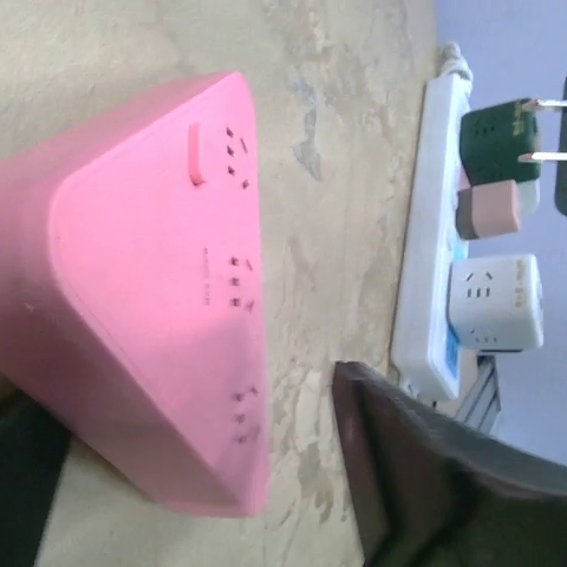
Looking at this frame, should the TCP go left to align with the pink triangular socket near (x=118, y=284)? yes
